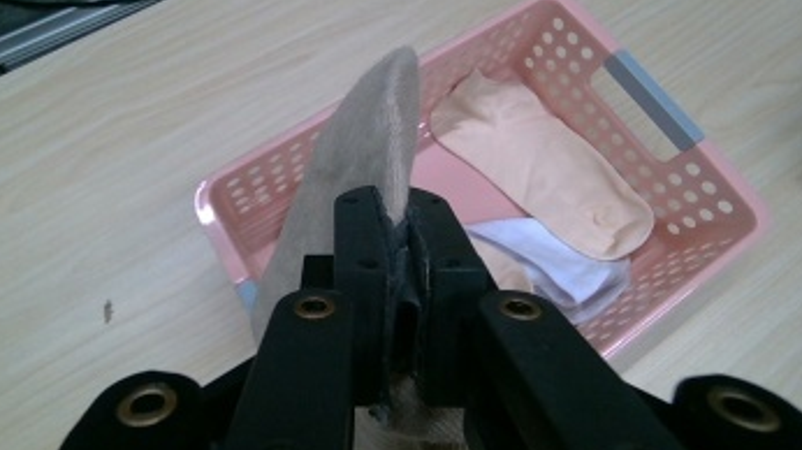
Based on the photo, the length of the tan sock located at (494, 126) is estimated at 0.18 meters.
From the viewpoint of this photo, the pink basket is 0.38 meters away.
